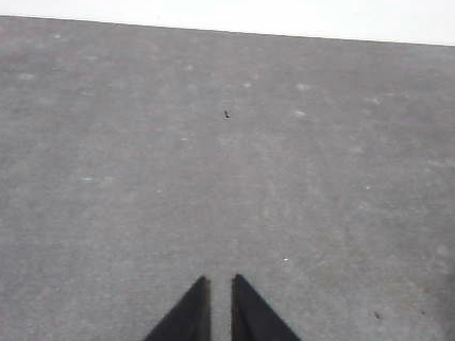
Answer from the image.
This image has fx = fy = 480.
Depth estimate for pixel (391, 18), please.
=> The estimated depth of pixel (391, 18) from the camera is 728 millimetres.
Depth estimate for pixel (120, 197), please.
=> The estimated depth of pixel (120, 197) from the camera is 350 millimetres.
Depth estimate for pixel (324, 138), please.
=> The estimated depth of pixel (324, 138) from the camera is 458 millimetres.
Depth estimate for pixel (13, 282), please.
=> The estimated depth of pixel (13, 282) from the camera is 274 millimetres.
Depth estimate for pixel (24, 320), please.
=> The estimated depth of pixel (24, 320) from the camera is 252 millimetres.
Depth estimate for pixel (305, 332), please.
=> The estimated depth of pixel (305, 332) from the camera is 262 millimetres.
